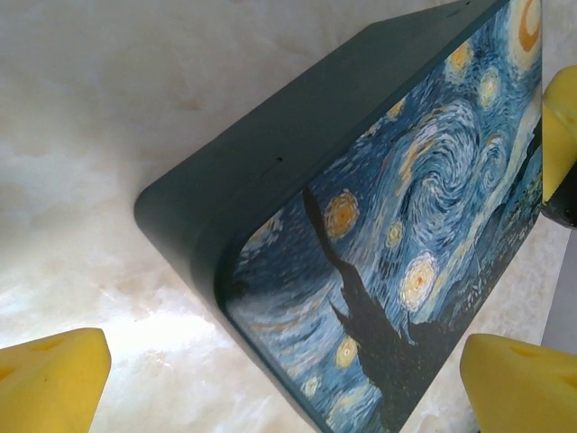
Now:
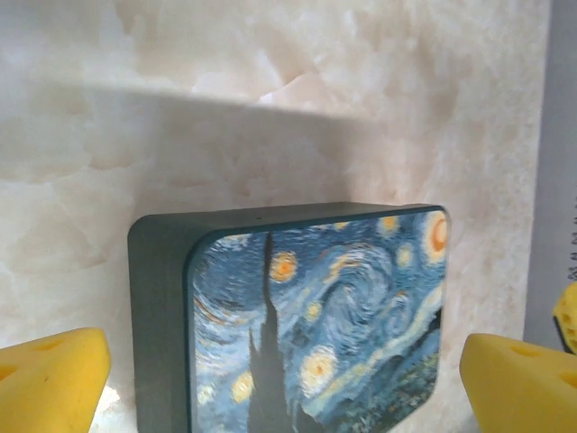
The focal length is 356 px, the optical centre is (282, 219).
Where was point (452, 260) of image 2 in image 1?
hidden
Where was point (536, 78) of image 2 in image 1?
out of view
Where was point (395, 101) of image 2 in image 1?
hidden
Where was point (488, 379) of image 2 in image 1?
on the gripper
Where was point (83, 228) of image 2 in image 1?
[182, 61]
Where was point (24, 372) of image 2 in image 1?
on the gripper
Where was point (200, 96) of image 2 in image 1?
out of view
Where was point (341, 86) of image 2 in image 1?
out of view
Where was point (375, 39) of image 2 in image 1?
out of view
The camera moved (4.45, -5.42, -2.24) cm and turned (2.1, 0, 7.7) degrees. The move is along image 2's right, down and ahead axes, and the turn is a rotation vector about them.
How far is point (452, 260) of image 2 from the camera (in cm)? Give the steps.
In image 1: hidden, so can't triangulate
Depth by eye ≈ 39.1 cm
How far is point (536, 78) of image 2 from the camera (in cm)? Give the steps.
In image 1: out of view, so can't triangulate
Depth by eye ≈ 50.2 cm
